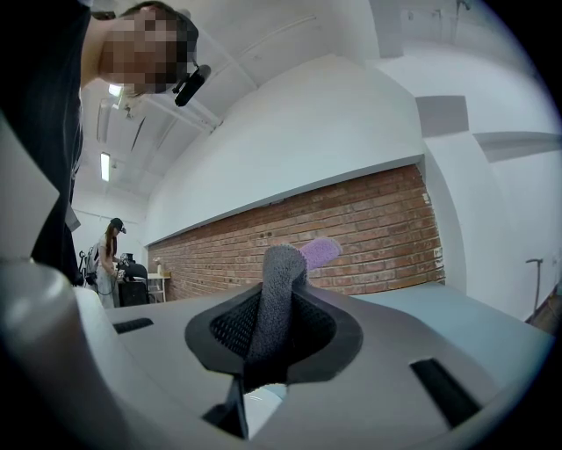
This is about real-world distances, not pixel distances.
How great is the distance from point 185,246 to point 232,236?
3.478 feet

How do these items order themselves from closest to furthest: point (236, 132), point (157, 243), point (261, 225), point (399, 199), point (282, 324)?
point (282, 324) → point (399, 199) → point (261, 225) → point (236, 132) → point (157, 243)

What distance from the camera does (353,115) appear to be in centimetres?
66.5

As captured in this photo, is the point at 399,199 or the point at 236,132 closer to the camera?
the point at 399,199

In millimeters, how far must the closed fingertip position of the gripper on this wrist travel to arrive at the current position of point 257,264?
946

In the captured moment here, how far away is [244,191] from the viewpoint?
1.013 m

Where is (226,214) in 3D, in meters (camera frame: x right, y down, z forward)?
(-0.447, -0.037, 1.119)

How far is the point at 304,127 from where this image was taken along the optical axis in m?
0.840

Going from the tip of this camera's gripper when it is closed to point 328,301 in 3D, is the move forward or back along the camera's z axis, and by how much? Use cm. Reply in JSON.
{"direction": "back", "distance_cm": 3.6}

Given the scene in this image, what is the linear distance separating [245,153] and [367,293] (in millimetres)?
1378

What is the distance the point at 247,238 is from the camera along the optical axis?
1.089 metres

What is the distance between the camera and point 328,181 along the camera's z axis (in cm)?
73.7

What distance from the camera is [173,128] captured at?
1702mm

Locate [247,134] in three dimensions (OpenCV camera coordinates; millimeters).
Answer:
(-300, -823, 1160)

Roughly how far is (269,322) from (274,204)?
0.952m

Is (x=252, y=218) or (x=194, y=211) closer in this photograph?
(x=252, y=218)

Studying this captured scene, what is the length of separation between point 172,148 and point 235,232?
2.546 meters

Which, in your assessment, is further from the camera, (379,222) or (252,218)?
(252,218)

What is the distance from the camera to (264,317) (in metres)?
0.080

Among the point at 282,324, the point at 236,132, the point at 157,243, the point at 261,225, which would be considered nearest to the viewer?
the point at 282,324

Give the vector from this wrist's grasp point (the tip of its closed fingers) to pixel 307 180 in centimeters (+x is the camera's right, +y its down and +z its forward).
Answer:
(18.7, -27.8, 65.4)

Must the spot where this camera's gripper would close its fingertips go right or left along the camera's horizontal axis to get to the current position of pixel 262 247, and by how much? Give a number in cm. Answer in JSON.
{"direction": "left", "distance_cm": 10.6}

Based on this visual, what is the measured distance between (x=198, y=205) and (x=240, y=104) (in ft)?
4.854

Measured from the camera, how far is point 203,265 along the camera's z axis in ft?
4.453

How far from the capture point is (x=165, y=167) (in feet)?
8.305

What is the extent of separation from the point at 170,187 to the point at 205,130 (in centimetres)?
138.0

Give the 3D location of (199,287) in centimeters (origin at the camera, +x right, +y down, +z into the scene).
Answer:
(-93.2, 83.5, 133.7)
